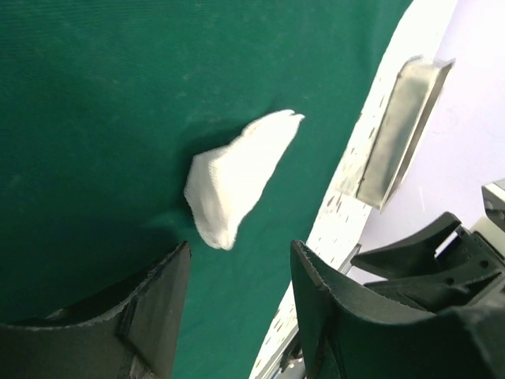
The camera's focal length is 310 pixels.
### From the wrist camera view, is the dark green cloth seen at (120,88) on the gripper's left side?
Yes

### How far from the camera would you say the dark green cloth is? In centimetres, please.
Roughly 9.4 cm from the viewpoint.

